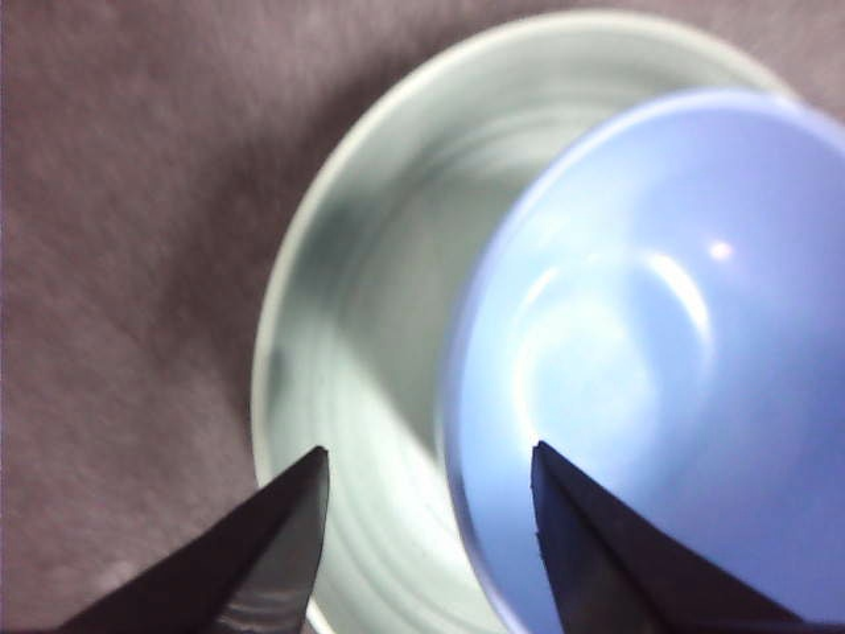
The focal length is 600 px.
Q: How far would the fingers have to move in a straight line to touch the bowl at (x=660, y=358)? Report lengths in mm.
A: 94
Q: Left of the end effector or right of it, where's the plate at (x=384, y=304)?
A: left
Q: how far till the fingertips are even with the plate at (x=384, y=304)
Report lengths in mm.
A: 53
